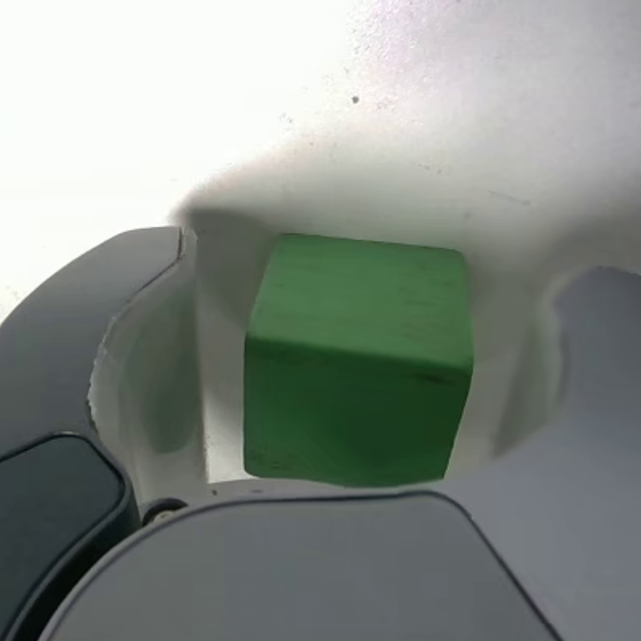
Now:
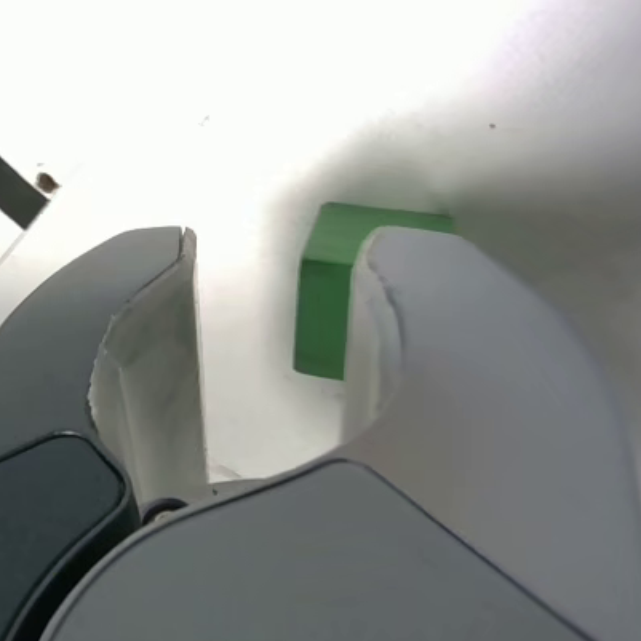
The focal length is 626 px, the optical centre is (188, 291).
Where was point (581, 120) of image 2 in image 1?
[465, 85]
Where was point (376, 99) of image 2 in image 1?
[193, 76]
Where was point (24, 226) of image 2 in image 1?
out of view
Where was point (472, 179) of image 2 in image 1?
[335, 175]
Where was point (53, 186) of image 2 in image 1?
out of view
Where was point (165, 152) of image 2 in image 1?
out of view
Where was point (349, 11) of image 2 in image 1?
out of view
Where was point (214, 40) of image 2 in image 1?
out of view
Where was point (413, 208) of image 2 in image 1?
[267, 216]
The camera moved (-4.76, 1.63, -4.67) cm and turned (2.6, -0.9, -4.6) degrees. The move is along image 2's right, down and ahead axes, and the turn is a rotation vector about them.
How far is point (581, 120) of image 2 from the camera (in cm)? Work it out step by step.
In image 1: (465, 85)
Lens distortion: small
Without the rotation = (465, 85) rotated by (-2.6, 0.9, 4.6) degrees = (488, 138)
Shift in x = 488 - 581 = -93 px
Pixels from centre = 488 - 188 = 300 px
Depth = (focal length * move right - pixels from centre * move ahead) / shift = (626 * (-4.76) - 300 * (-4.67)) / (-93) = (-2979.76 - (-1401)) / (-93) = -1578.76 / (-93) = 17.0 cm
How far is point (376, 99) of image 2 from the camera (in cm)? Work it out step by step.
In image 1: (193, 76)
Lens distortion: small
Without the rotation = (193, 76) rotated by (-2.6, 0.9, 4.6) degrees = (219, 109)
Shift in x = 219 - 376 = -157 px
Pixels from centre = 219 - 188 = 31 px
Depth = (focal length * move right - pixels from centre * move ahead) / shift = (626 * (-4.76) - 31 * (-4.67)) / (-157) = (-2979.76 - (-144.77)) / (-157) = -2834.99 / (-157) = 18.1 cm
